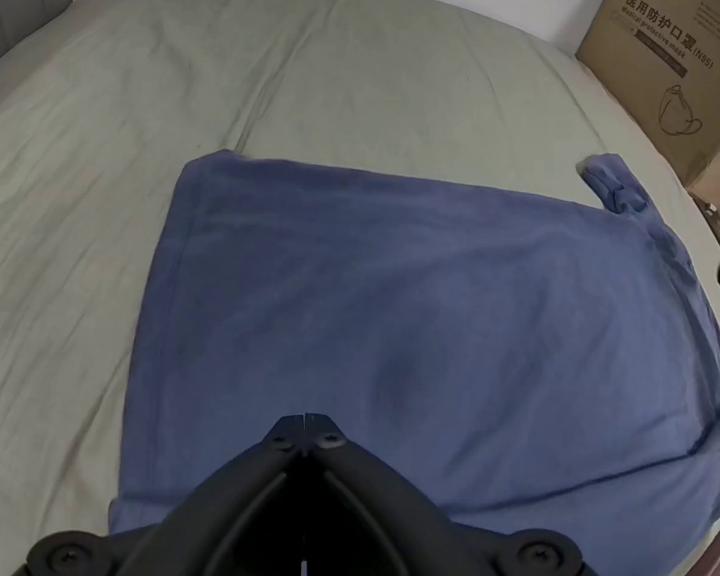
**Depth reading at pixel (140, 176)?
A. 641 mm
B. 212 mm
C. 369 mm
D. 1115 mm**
B. 212 mm

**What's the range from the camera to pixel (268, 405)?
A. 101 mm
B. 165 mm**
B. 165 mm

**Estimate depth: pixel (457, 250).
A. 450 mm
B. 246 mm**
B. 246 mm

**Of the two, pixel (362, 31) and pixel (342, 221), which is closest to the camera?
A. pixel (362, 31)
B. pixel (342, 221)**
B. pixel (342, 221)

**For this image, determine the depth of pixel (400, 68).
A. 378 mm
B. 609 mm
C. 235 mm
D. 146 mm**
A. 378 mm

